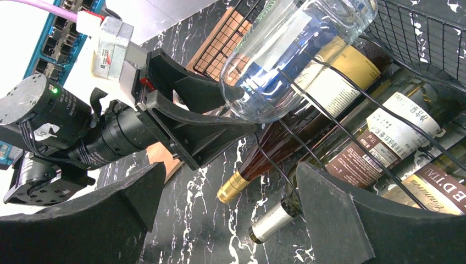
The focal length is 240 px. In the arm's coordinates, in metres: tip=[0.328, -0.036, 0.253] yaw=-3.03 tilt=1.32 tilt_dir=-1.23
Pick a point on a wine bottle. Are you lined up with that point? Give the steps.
Wine bottle: at (363, 60)
Where the gripper would land if lowered straight down: (346, 195)
Offset right in the image ≈ 0.066 m
Offset up in the image ≈ 0.143 m
Image right, in the arm's axes = (cos(yaw), sin(yaw)) = (cos(-3.03), sin(-3.03)) = (-0.994, -0.111)
Image up, in the arm's axes = (-sin(yaw), cos(yaw)) = (0.111, -0.994)
Move = offset right · image right + offset up · image up = 0.066 · (-0.994, -0.111) + 0.143 · (0.111, -0.994) = (-0.050, -0.149) m
Goal = tip + move = (0.328, -0.036) + (-0.050, -0.149) = (0.278, -0.185) m
Length of the move = √((-0.050)² + (-0.149)²) = 0.157 m
Lined up (within 0.02 m)? 0.157 ≥ 0.02, so no
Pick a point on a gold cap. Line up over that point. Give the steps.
Gold cap: at (237, 183)
Where the gripper would land if lowered straight down: (346, 195)
Offset right in the image ≈ -0.152 m
Offset up in the image ≈ 0.028 m
Image right, in the arm's axes = (cos(yaw), sin(yaw)) = (cos(-3.03), sin(-3.03)) = (-0.994, -0.111)
Image up, in the arm's axes = (-sin(yaw), cos(yaw)) = (0.111, -0.994)
Move = offset right · image right + offset up · image up = -0.152 · (-0.994, -0.111) + 0.028 · (0.111, -0.994) = (0.154, -0.011) m
Goal = tip + move = (0.328, -0.036) + (0.154, -0.011) = (0.482, -0.047) m
Length of the move = √(0.154² + (-0.011)²) = 0.154 m
Lined up to begin with (within 0.02 m)? 0.154 ≥ 0.02, so no
